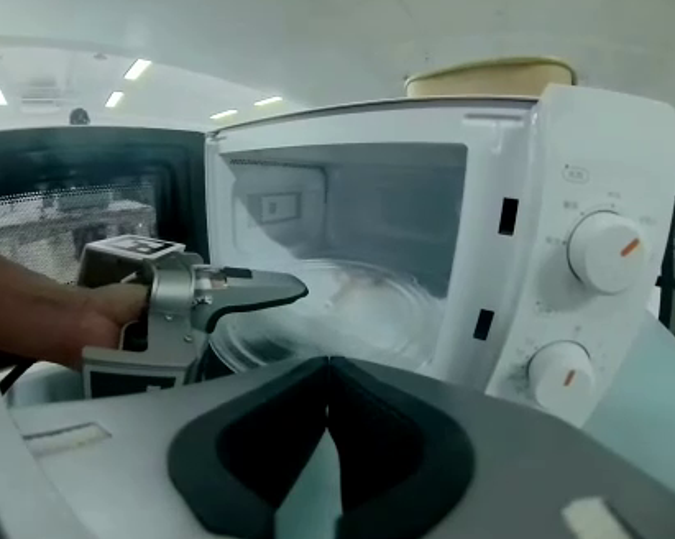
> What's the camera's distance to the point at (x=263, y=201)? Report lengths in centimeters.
40.9cm
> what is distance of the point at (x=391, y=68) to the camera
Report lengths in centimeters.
315.9cm
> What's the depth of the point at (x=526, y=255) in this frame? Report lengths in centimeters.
13.7cm
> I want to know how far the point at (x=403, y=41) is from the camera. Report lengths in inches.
101.1in
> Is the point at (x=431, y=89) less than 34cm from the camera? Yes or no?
yes
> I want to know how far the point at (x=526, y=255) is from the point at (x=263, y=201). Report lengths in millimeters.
384mm
